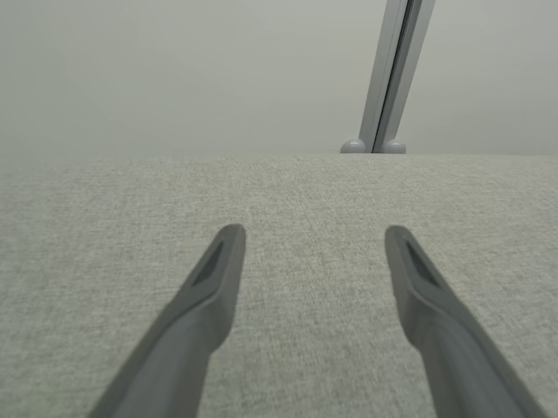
Pixel [343, 82] or pixel [188, 0], farther from camera? Pixel [343, 82]
Judging from the image, how far is pixel [343, 82] from pixel [232, 93]? Roughly 5.9 inches
Which one's further back, pixel [232, 93] or pixel [7, 183]? Pixel [232, 93]
Estimate the distance between the camera and pixel [530, 9]. Roughly 18.4 inches
Of pixel [23, 86] and pixel [127, 178], which lies nearer to the camera? Pixel [127, 178]
